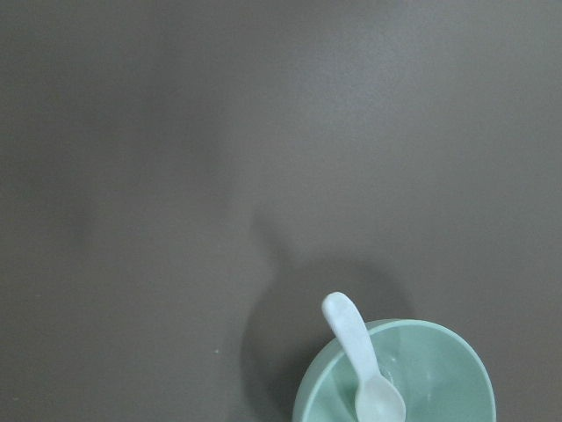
Of the point at (528, 198) and the point at (424, 345), the more distant from the viewpoint is the point at (528, 198).
In this image, the depth of the point at (443, 76) is roughly 31.8 cm.
The actual distance between the point at (490, 40) and the point at (424, 345) is close to 25.1 cm.
From the lens, the point at (542, 223) is about 34.7 cm away.
